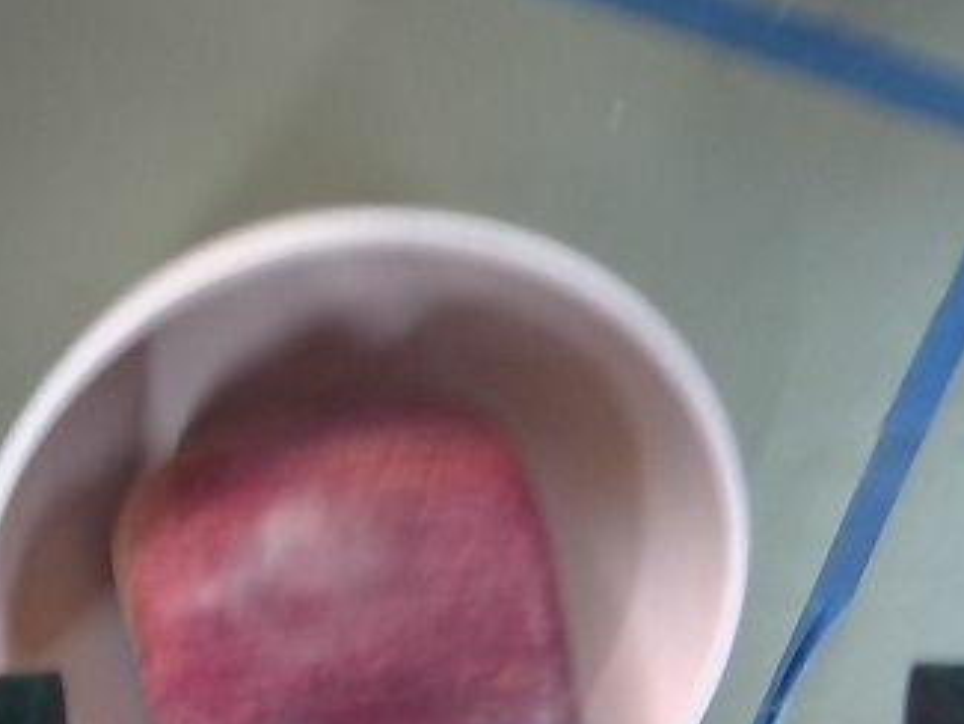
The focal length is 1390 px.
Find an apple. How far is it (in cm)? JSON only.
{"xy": [333, 574], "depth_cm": 19.3}
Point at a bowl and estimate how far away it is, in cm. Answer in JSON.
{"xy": [479, 313], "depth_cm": 23.7}
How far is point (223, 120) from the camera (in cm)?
23.3
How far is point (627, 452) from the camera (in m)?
0.232
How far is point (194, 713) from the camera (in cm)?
19.8
